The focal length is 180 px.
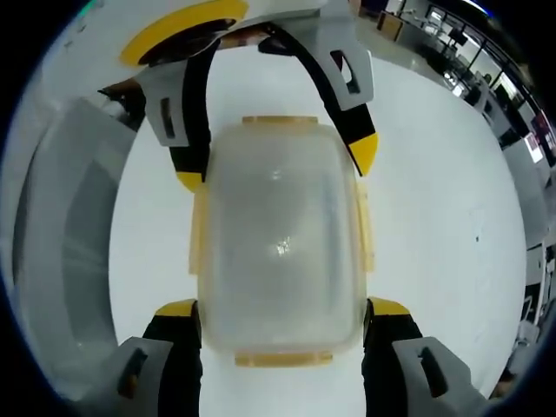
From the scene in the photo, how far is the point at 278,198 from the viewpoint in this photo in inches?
6.04

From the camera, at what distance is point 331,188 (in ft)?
0.50

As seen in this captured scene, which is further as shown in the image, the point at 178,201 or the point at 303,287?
the point at 178,201

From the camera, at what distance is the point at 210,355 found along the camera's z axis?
0.14 metres

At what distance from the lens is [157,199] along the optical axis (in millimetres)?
190

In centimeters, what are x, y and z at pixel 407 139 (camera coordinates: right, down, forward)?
(20.3, -12.0, 22.7)

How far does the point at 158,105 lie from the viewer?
72 mm

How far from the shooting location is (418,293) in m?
0.16

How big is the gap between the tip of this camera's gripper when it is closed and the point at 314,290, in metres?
0.01

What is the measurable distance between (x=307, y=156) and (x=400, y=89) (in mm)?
345

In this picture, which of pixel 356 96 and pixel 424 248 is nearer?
pixel 356 96

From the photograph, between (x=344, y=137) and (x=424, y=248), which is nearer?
(x=344, y=137)

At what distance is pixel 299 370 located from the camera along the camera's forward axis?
0.462 ft

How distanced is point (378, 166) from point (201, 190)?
0.674ft

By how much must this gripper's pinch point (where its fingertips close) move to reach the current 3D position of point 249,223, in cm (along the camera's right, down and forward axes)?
(-3.7, -4.7, 2.0)

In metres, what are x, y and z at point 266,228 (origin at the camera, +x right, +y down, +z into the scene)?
(-0.012, 0.011, 0.147)

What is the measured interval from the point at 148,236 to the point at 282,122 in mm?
194

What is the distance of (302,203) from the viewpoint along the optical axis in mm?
152

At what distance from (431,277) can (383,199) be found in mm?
126

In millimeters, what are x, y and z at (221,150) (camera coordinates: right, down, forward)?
(-53, -56, 151)

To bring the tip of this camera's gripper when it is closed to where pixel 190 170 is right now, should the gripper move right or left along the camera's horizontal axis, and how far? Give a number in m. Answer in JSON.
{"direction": "left", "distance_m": 0.074}

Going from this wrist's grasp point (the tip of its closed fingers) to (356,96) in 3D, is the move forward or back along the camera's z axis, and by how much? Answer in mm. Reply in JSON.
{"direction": "back", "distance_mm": 54}

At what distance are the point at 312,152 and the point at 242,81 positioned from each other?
22.0 centimetres

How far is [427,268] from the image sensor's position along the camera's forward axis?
172 millimetres

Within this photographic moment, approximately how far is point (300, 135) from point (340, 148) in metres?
0.04

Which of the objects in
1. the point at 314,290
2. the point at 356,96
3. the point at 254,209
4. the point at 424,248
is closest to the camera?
the point at 356,96

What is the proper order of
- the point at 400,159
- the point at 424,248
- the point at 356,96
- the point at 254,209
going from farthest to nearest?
the point at 400,159, the point at 424,248, the point at 254,209, the point at 356,96
